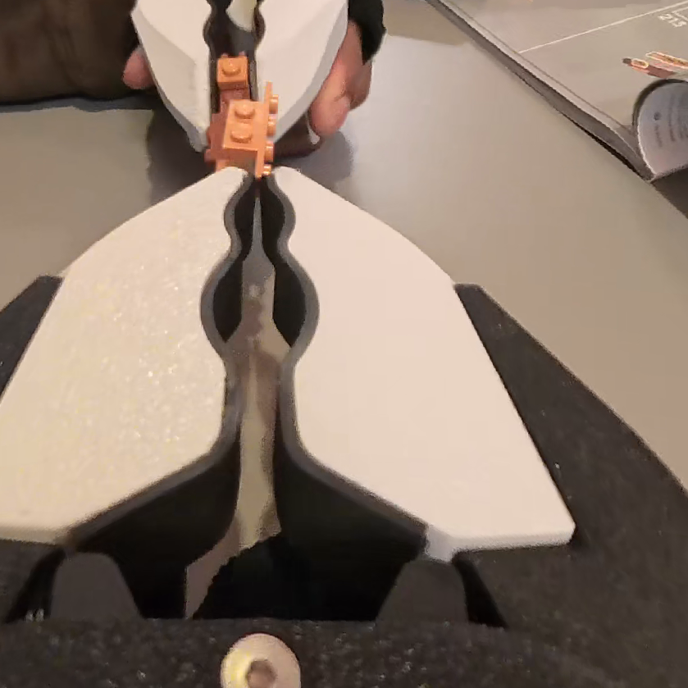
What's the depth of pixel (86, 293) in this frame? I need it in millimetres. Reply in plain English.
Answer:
The estimated depth of pixel (86, 293) from the camera is 89 mm.
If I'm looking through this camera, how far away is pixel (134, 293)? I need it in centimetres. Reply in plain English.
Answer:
Pixel (134, 293) sits 9.0 cm from the camera.
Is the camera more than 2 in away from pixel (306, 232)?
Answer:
Yes.
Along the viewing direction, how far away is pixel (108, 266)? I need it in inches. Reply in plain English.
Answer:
Along the camera's viewing axis, pixel (108, 266) is 3.7 in out.
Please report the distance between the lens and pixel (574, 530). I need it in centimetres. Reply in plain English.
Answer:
The camera sees pixel (574, 530) at a depth of 7.3 cm.
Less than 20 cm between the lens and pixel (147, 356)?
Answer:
Yes.
